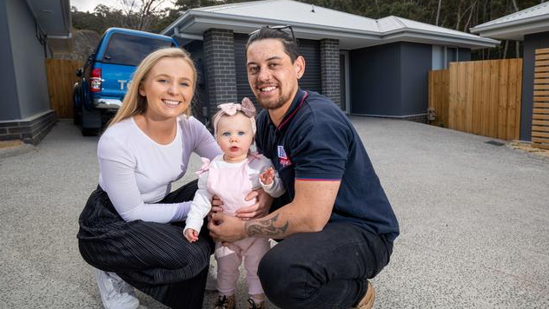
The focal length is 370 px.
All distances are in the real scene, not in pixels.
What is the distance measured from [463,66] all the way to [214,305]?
32.1 feet

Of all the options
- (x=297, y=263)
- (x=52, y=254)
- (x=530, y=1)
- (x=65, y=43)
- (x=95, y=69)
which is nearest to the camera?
(x=297, y=263)

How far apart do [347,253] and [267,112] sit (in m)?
0.92

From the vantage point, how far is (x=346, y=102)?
1360 centimetres

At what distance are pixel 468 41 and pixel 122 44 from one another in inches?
444

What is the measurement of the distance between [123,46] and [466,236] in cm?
615

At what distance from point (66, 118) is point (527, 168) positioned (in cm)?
1274

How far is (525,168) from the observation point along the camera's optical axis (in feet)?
18.3

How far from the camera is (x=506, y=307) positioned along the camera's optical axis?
2.00 metres

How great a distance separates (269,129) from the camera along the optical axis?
6.81 feet

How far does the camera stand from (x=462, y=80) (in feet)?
31.9

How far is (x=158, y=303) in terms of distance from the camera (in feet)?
7.05

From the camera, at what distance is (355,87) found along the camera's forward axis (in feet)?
43.8

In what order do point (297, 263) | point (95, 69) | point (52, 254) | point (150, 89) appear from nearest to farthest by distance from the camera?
point (297, 263)
point (150, 89)
point (52, 254)
point (95, 69)

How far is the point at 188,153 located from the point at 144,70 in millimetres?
550

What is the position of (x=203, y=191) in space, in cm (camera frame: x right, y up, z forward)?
(-36, -19, 189)

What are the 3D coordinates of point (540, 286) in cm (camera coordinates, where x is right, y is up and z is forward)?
(159, -79, 222)

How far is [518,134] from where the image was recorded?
8319mm

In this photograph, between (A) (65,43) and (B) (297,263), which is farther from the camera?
(A) (65,43)

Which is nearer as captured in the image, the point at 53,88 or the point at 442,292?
the point at 442,292

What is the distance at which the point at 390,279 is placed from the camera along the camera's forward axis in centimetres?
235

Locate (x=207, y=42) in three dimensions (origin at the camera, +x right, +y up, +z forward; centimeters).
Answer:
(-162, 271, 896)

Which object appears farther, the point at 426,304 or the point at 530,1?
the point at 530,1
